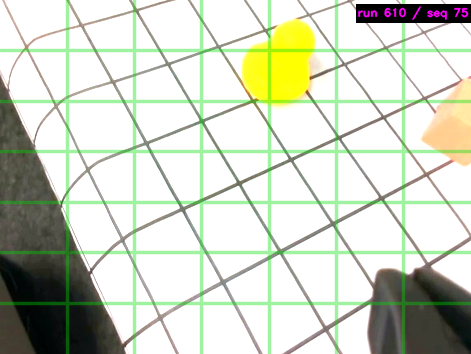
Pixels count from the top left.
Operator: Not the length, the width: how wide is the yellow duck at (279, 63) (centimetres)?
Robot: 5.3 cm
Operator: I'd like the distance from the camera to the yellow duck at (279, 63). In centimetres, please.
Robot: 38.1 cm
